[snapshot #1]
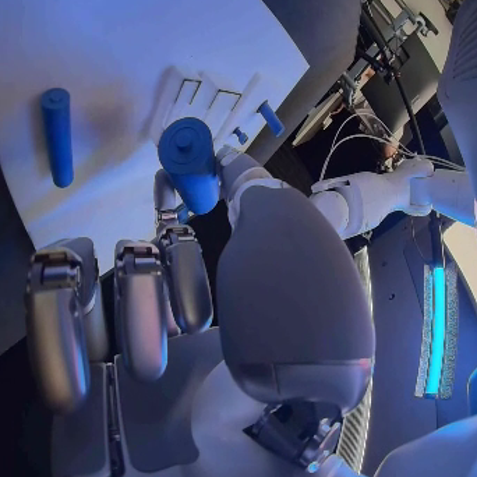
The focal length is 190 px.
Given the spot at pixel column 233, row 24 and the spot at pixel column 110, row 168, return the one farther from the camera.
The spot at pixel column 110, row 168.

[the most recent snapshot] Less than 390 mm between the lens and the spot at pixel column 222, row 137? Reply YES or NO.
YES.

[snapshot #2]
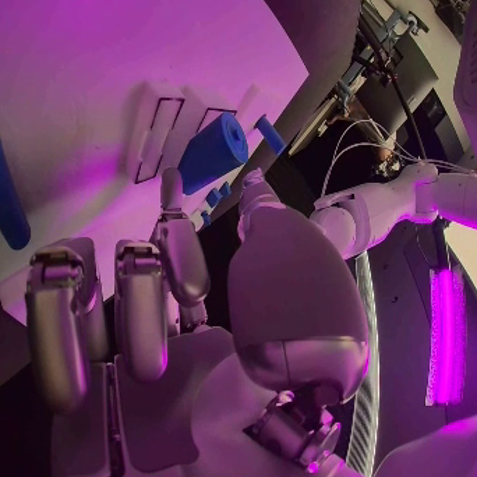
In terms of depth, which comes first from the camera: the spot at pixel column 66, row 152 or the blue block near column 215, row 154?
The spot at pixel column 66, row 152.

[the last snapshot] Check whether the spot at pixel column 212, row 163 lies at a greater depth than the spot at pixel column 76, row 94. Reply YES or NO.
YES.

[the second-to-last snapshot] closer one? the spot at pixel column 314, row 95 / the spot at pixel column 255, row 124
The spot at pixel column 255, row 124.

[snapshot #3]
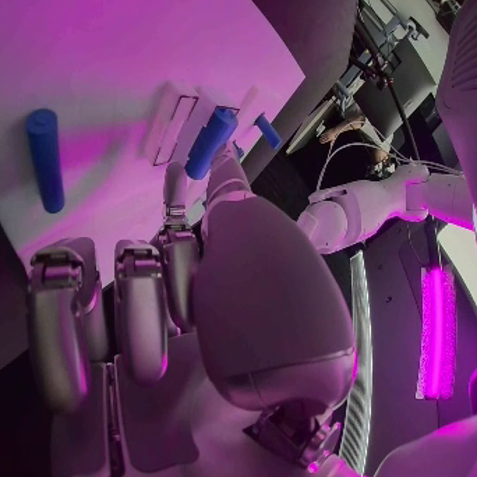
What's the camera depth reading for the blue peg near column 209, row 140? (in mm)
Around 141 mm.

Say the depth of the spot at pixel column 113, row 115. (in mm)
Around 81 mm.

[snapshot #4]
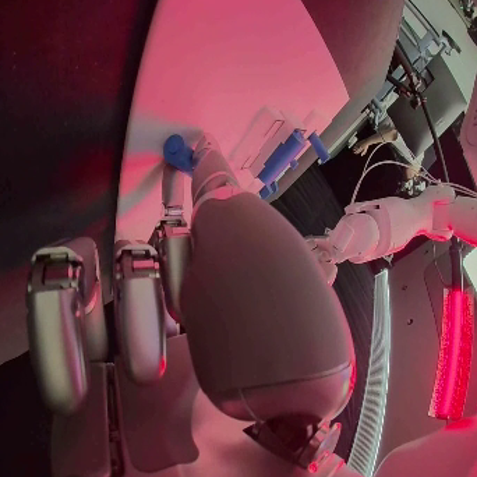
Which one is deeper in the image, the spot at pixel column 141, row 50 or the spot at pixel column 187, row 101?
The spot at pixel column 187, row 101.

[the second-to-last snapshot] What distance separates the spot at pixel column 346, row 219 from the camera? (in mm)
Around 346 mm.

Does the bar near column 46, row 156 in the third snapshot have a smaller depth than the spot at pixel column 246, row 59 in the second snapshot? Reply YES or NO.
YES.

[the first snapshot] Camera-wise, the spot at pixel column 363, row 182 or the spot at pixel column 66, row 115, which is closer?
The spot at pixel column 66, row 115.

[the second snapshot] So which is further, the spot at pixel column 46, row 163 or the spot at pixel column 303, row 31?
The spot at pixel column 303, row 31.

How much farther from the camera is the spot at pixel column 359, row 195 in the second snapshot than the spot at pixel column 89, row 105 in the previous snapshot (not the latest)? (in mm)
264 mm.

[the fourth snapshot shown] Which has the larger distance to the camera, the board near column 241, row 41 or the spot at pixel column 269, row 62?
The spot at pixel column 269, row 62.

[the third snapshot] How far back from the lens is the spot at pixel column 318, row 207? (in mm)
Around 354 mm.

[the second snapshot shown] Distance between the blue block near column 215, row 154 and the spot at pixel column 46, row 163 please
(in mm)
Around 98 mm.

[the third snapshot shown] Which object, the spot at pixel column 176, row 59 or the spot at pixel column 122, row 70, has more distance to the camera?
The spot at pixel column 176, row 59.

